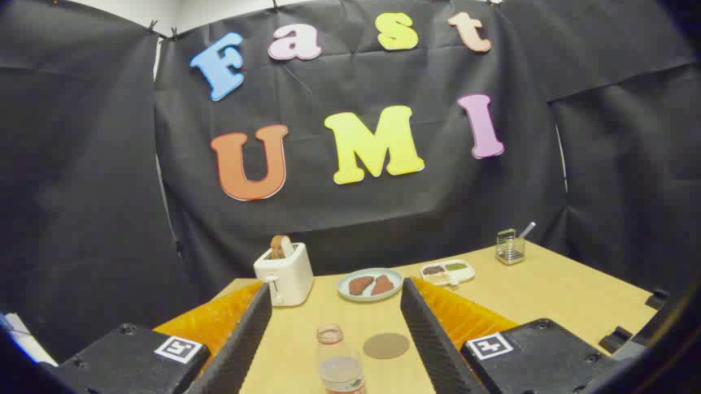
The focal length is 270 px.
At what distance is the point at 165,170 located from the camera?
914 millimetres

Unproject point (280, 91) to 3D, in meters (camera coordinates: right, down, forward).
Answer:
(-0.273, -0.482, 0.959)

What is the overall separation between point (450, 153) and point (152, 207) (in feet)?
3.96

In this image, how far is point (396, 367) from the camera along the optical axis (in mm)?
385

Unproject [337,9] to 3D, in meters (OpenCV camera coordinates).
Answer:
(-0.045, -1.004, 0.949)

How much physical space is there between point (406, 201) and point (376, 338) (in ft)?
1.98

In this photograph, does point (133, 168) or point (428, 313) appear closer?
point (428, 313)

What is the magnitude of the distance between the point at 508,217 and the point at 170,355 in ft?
3.97

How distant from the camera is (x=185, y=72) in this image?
938mm

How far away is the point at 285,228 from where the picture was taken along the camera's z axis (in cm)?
95.6

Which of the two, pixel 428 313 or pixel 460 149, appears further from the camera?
pixel 460 149

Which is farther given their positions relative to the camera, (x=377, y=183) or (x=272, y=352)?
(x=377, y=183)

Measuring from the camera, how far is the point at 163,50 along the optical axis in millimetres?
894

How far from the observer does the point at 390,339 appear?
0.49 m

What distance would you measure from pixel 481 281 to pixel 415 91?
83.6cm

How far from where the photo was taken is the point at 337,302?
0.69 m

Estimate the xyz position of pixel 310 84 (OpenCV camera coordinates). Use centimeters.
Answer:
(-15.5, -51.0, 96.4)

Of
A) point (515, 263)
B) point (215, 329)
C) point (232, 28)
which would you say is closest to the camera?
point (215, 329)

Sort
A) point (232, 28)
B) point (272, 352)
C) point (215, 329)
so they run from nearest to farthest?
point (215, 329) → point (272, 352) → point (232, 28)

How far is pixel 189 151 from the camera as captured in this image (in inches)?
36.67

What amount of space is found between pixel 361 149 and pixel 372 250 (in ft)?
1.41

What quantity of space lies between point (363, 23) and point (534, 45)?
36.39 inches

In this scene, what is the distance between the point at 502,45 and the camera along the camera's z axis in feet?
3.18
